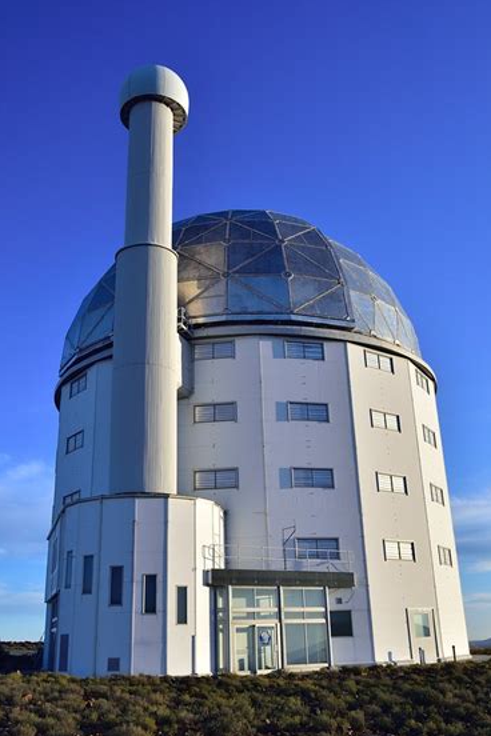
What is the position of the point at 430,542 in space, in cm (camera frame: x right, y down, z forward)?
(797, 750, 3297)

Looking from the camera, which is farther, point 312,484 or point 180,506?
point 312,484

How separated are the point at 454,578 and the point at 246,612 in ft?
44.5

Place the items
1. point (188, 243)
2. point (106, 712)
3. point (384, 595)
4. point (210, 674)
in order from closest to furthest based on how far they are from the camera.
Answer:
1. point (106, 712)
2. point (210, 674)
3. point (384, 595)
4. point (188, 243)

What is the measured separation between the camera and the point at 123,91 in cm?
3330

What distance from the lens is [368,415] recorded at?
1285 inches

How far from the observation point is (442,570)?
3411 centimetres

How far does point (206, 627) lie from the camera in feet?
82.1

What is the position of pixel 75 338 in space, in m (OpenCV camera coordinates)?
(-8.30, -1.48, 37.00)

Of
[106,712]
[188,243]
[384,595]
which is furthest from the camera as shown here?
[188,243]

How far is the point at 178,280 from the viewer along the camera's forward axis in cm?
3396

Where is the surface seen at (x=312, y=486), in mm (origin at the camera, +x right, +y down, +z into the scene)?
(2707, 4732, 30641)

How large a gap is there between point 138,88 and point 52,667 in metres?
23.4

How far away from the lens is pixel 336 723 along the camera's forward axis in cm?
1552

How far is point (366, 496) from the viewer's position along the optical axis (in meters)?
31.1

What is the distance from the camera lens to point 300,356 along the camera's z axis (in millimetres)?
32525

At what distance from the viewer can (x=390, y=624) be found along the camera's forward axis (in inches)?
1170

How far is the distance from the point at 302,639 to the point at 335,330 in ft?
42.5

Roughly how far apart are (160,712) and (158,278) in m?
17.2

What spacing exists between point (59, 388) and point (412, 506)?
59.4 ft

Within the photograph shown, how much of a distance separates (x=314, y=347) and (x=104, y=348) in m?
9.16
